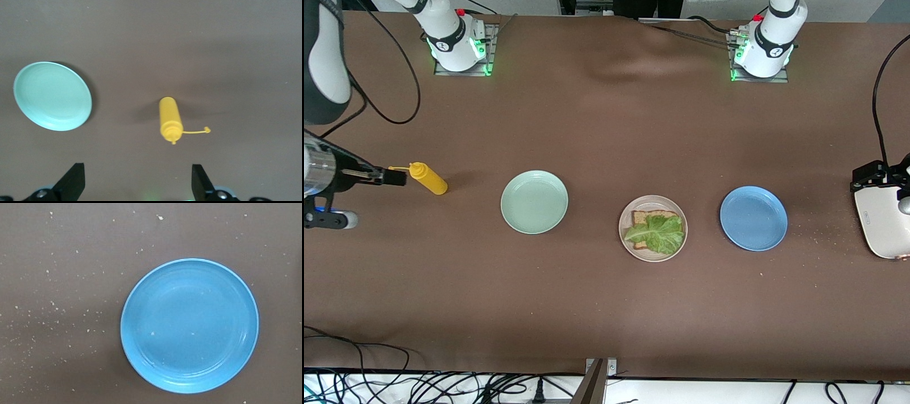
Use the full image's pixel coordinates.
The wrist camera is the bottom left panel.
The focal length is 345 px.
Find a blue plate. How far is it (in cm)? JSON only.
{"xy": [190, 325], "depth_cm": 50.8}
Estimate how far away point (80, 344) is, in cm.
51.8
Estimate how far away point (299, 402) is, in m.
0.539
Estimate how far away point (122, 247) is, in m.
0.496
